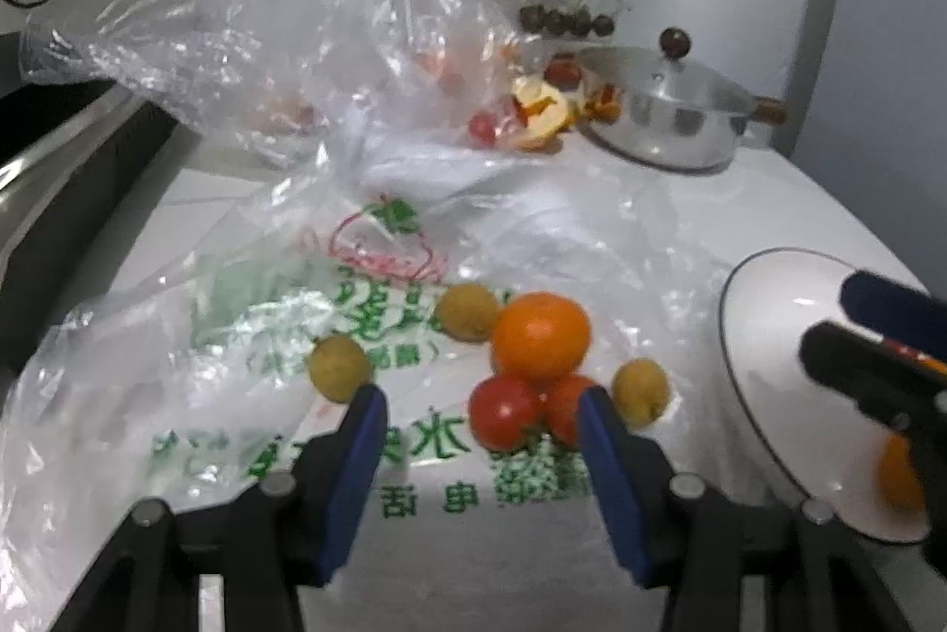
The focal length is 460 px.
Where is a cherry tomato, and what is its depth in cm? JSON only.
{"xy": [562, 395], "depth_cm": 15.5}
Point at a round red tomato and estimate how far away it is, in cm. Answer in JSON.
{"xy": [504, 406], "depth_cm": 15.3}
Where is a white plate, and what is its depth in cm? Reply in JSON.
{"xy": [812, 446], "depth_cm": 15.2}
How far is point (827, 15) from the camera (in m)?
0.570
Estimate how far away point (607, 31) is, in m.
0.438
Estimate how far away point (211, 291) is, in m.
0.193
